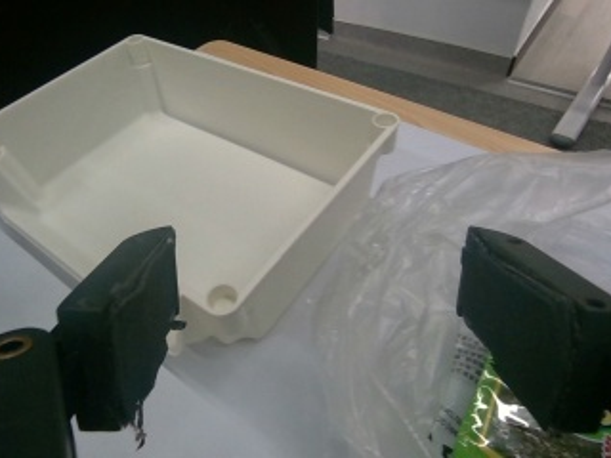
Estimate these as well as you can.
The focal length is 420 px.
Which one is less deep in the scene, pixel (x=503, y=415) or pixel (x=92, y=90)? Use a full sentence.
Of pixel (x=503, y=415) and pixel (x=92, y=90), the camera is closer to pixel (x=503, y=415).
How far is pixel (x=428, y=58) located from pixel (x=503, y=415), in centimetres? Use a full sentence.
A straight line from pixel (x=428, y=58) to pixel (x=503, y=415) would be 175.3 centimetres long.
Please report the distance between the lens and pixel (x=428, y=58). Answer in centimetres. Use a full sentence.
Pixel (x=428, y=58) has a depth from the camera of 172.8 centimetres.
Please tell me the depth of pixel (x=499, y=63) as seen from the camera. Answer in centimetres. Use a full sentence.
The camera is separated from pixel (x=499, y=63) by 166.5 centimetres.
For my depth test, please say which of pixel (x=350, y=323) and pixel (x=485, y=73) is the farther object. Use a full sentence.
Of pixel (x=350, y=323) and pixel (x=485, y=73), the one with the larger depth is pixel (x=485, y=73).
distance from camera to pixel (x=260, y=275), in centimetres? Use a full sentence.
The camera sees pixel (x=260, y=275) at a depth of 21.4 centimetres.
